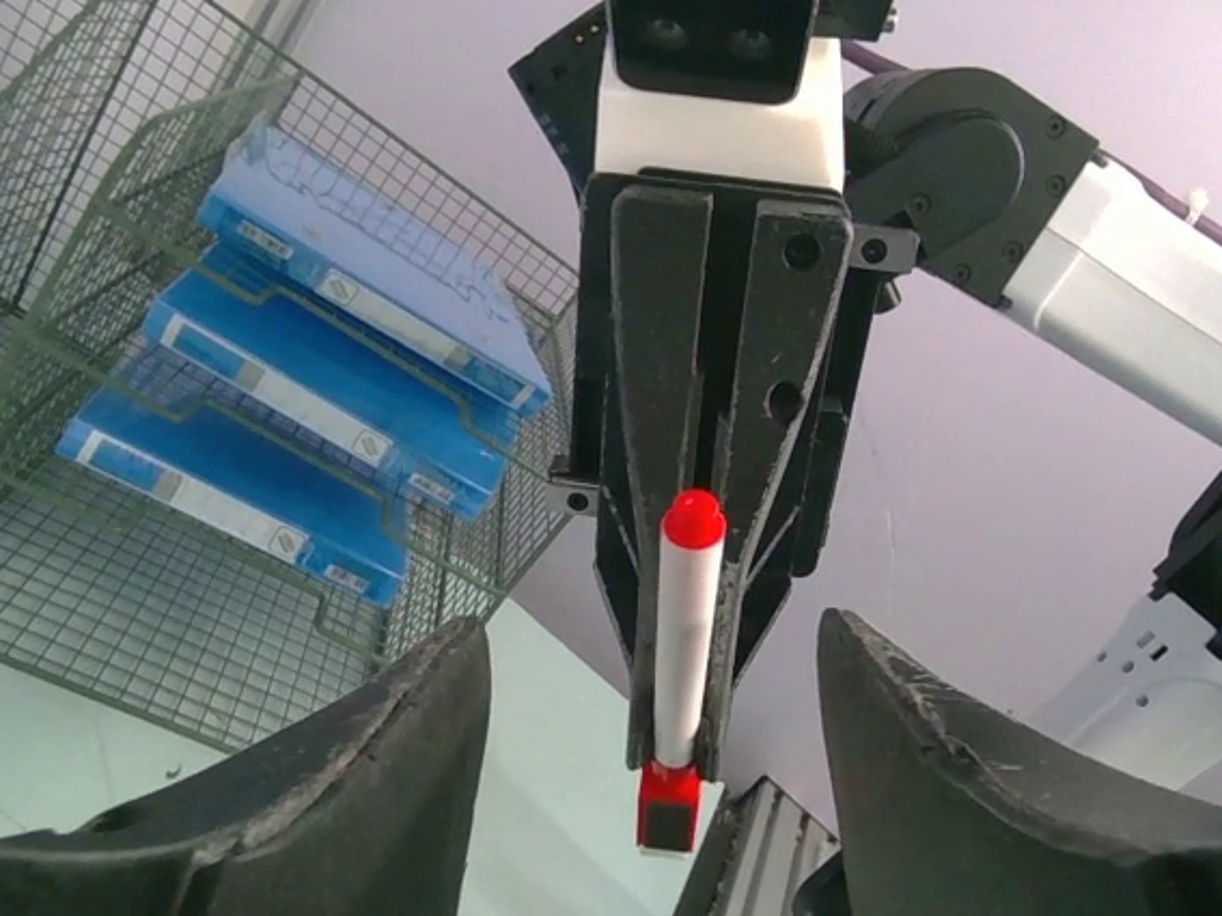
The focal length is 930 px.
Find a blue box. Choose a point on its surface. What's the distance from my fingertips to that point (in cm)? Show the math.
Where the fingertips would meet: pixel (650, 631), depth ~ 14.9 cm
Blue box: pixel (423, 432), depth ~ 41.2 cm
Ahead = object depth - fingertip depth = 41.2 - 14.9 = 26.3 cm
Right of the fingertips ~ -10.4 cm
Down from the fingertips ~ -5.7 cm
Straight-line distance = sqrt(ahead**2 + right**2 + down**2) = sqrt(26.3**2 + (-10.4)**2 + (-5.7)**2) = 28.9 cm
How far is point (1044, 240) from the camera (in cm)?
29.1
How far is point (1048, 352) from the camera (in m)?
0.682
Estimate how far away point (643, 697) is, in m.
0.188
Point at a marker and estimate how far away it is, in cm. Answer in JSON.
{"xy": [690, 561], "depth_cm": 14.7}
